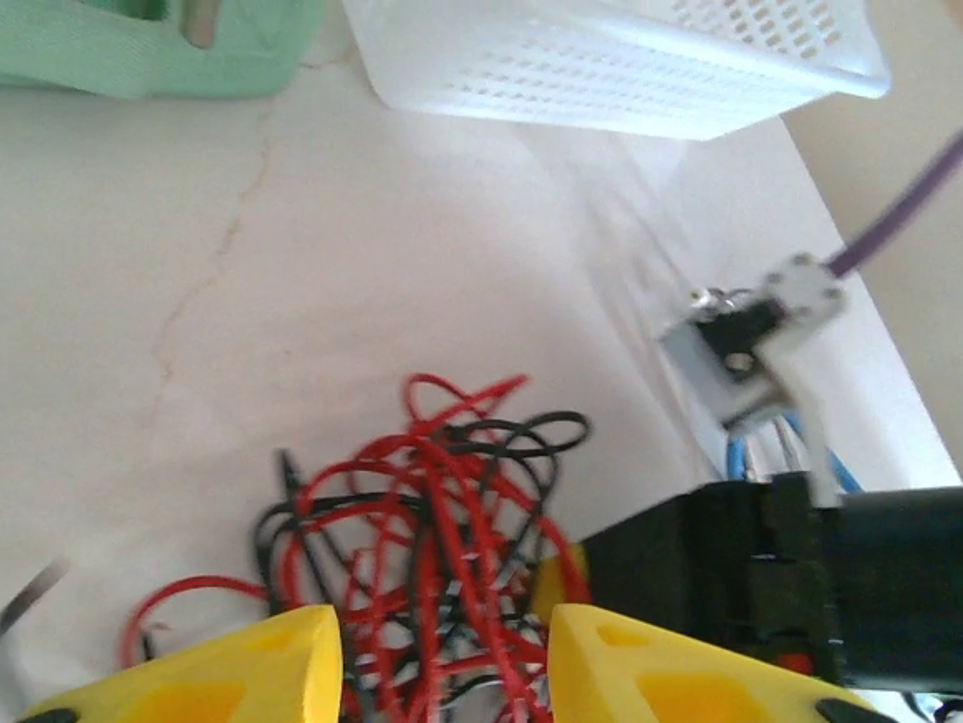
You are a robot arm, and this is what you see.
Query: How far must I translate sideways so my jaws align with the green pouch? No need to be exact.
Result: left 4 inches
Query: how far left or right do the fingers have to go to be in line with the white basket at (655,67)
No need to be exact.
Result: right 4 inches
Query: Please tell me if, in the camera image, the end effector must shift up or down to be aimed at the green pouch.
Result: up
Query: How far must I push the gripper forward so the fingertips line up with the green pouch? No need to be exact.
Result: ~6 inches
Query: How far is the white basket in front of your fingers, counting only the gripper's forward direction? No need to be exact.
Result: ~10 inches
